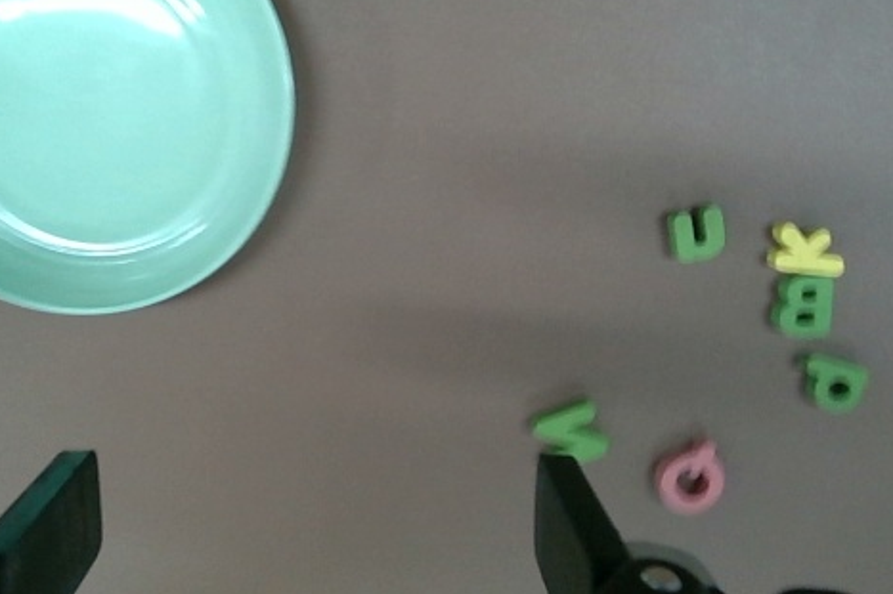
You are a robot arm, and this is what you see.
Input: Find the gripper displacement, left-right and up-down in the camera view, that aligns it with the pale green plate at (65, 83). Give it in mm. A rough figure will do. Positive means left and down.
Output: [128, -108]
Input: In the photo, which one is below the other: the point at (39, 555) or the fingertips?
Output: The point at (39, 555).
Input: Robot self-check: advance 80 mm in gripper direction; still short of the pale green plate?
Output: Yes.
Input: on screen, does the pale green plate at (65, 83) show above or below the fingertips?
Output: Above.
